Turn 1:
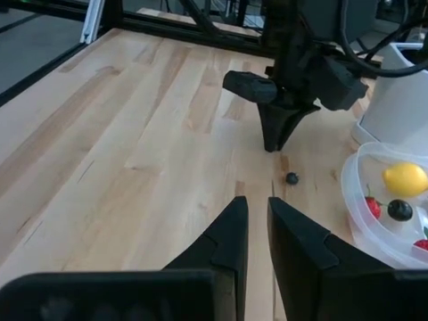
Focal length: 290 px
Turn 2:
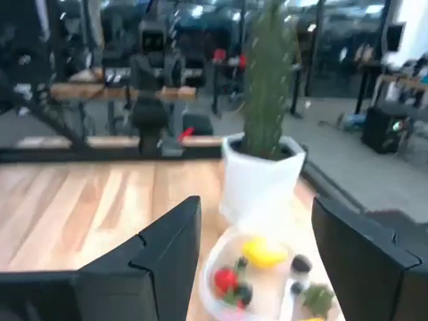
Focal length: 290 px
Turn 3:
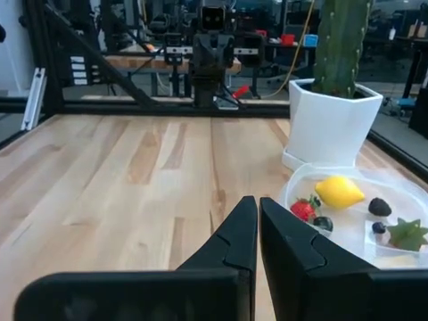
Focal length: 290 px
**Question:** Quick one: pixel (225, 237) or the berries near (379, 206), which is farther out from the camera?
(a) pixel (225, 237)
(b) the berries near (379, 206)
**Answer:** b

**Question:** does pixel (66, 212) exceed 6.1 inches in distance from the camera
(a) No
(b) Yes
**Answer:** b

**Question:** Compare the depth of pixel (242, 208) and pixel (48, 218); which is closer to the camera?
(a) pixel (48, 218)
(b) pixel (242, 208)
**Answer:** b

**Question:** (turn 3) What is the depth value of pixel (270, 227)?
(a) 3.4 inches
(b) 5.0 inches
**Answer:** a

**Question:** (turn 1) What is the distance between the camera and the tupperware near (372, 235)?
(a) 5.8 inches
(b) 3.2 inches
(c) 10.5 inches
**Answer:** c

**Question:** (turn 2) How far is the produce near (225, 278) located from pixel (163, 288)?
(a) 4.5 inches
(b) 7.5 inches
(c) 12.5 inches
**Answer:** c

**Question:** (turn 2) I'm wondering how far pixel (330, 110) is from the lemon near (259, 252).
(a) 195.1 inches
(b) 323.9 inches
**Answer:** a

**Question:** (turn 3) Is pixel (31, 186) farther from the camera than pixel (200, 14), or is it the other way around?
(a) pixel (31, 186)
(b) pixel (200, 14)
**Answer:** b

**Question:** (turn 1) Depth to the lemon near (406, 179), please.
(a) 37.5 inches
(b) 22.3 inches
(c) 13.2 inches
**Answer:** c

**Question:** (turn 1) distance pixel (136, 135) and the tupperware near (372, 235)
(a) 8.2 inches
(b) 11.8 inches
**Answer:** b

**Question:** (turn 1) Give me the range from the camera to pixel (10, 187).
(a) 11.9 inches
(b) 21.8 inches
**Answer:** a

